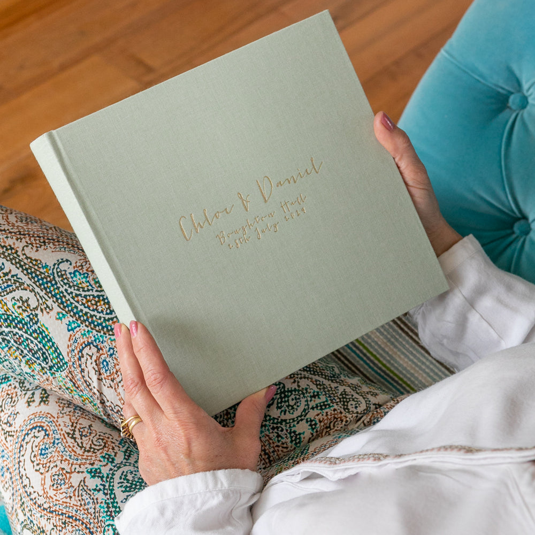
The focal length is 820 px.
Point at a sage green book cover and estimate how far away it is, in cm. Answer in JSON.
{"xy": [246, 213], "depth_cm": 67.9}
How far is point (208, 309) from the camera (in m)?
0.672
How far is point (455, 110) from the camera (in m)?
0.895
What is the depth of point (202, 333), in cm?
67.5
